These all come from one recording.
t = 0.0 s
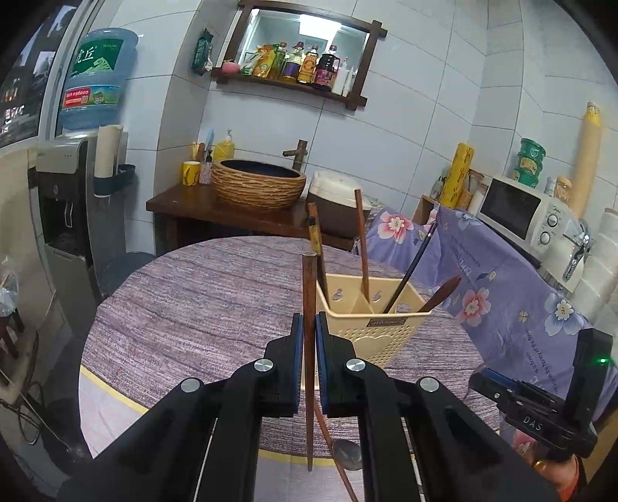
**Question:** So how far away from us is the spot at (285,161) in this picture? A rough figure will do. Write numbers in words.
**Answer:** one hundred twelve centimetres

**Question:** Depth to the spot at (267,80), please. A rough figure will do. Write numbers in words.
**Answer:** eighty-four centimetres

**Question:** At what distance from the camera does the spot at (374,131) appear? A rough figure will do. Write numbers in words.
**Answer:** one hundred six centimetres

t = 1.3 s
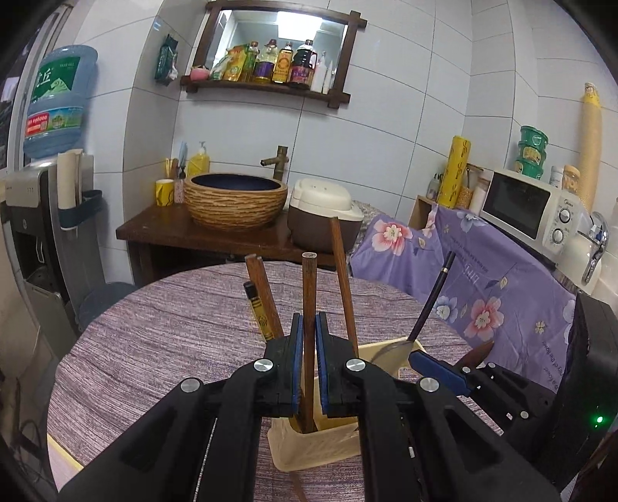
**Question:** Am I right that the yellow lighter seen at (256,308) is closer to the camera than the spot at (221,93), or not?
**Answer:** yes

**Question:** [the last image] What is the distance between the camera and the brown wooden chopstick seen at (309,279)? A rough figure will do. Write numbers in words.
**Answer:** twelve centimetres

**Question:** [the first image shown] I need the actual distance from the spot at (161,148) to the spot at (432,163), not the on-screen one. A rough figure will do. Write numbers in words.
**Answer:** one hundred thirty-six centimetres

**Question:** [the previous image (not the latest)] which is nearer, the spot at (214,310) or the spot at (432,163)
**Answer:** the spot at (214,310)

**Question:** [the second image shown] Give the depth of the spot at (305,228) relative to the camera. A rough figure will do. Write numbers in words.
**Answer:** sixty-eight centimetres

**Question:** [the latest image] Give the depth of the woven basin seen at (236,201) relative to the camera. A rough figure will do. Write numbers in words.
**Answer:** sixty-six centimetres

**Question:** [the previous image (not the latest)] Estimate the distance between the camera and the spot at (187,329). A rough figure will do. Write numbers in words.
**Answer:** thirty-two centimetres

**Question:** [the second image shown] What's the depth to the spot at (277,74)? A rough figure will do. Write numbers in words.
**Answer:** seventy-five centimetres

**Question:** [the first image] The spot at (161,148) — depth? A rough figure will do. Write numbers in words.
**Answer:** seventy centimetres

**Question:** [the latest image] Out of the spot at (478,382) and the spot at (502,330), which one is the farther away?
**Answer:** the spot at (502,330)

